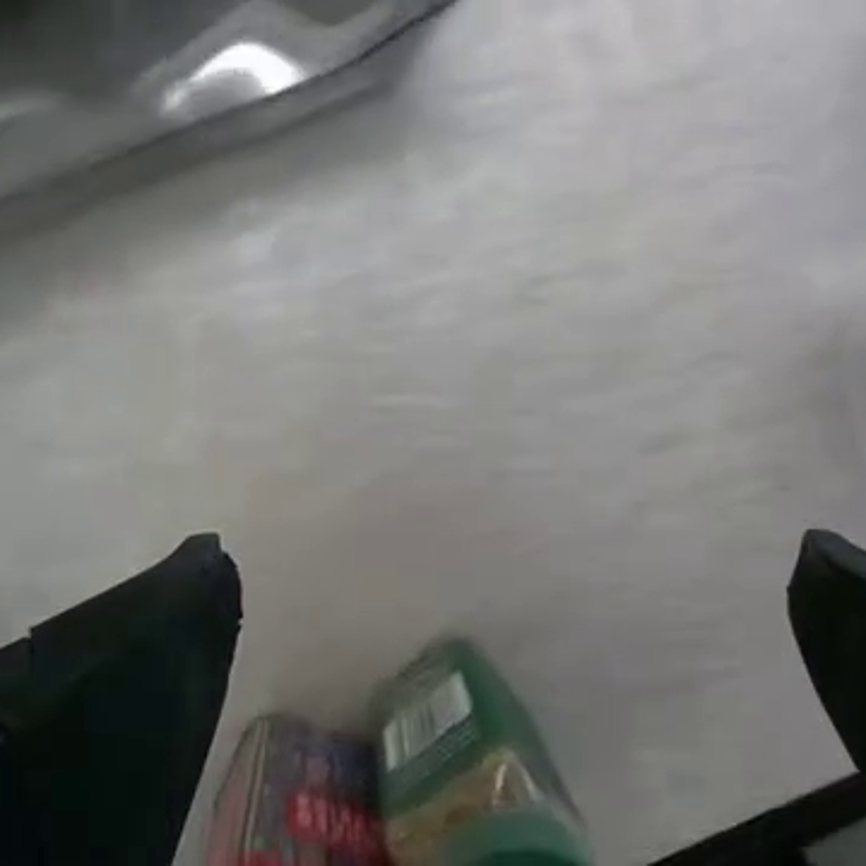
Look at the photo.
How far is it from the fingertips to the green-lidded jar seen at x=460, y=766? ~10.0cm.
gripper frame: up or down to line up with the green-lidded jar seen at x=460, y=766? Down.
